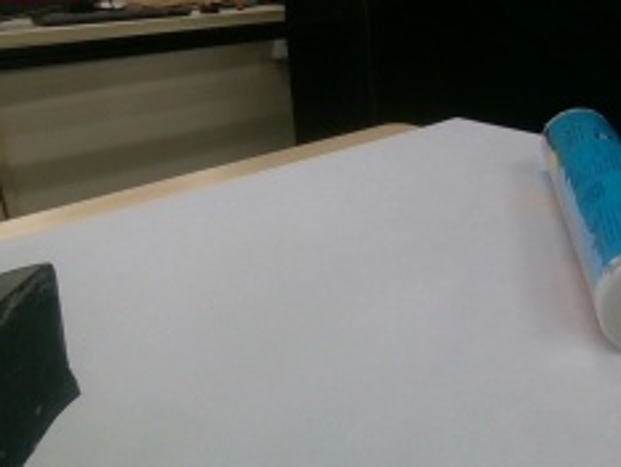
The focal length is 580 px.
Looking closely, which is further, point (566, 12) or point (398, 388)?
point (566, 12)

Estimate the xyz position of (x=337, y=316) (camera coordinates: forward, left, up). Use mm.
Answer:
(318, -14, -46)

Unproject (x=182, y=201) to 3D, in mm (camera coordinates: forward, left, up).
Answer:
(479, 107, 26)

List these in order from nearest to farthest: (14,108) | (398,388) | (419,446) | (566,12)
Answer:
(419,446) → (398,388) → (566,12) → (14,108)

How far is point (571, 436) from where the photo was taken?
0.237 meters

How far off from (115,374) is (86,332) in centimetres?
4.5

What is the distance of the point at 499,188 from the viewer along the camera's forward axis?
0.501 m

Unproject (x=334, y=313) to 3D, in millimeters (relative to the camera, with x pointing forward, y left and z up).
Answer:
(322, -13, -45)

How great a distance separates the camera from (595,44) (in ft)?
3.155

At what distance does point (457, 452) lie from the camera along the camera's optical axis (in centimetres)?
22.8

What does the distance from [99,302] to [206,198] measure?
17.1cm

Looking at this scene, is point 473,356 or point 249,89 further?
point 249,89

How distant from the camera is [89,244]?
40.5cm

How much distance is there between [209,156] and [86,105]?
1.297 ft

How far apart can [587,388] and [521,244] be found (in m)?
0.152

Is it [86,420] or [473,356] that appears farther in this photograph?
[473,356]

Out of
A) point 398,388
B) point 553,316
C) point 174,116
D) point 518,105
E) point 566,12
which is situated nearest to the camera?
point 398,388

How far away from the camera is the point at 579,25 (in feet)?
3.197

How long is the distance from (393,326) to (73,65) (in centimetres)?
134.7

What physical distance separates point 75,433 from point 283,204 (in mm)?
270

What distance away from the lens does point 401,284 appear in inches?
13.82

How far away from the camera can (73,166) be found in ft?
4.867

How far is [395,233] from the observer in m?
0.419
